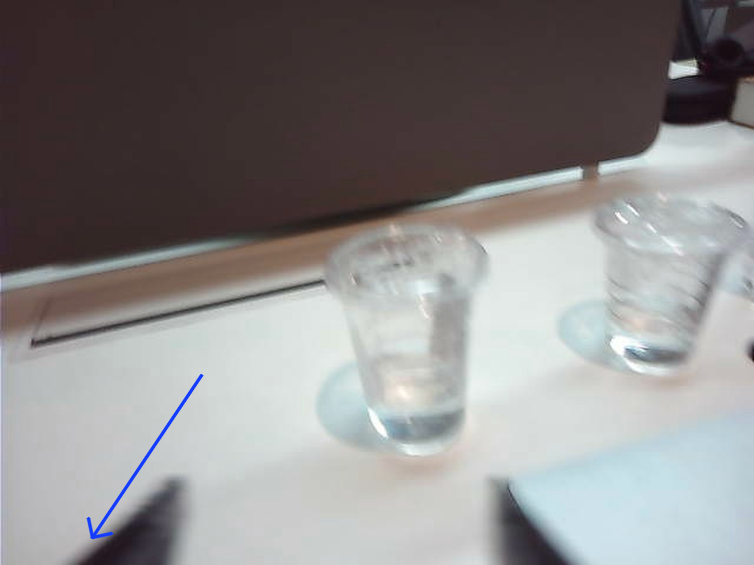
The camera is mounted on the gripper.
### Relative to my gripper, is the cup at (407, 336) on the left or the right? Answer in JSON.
{"value": "right"}

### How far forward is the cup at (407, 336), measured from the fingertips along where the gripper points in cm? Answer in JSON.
{"value_cm": 18.3}

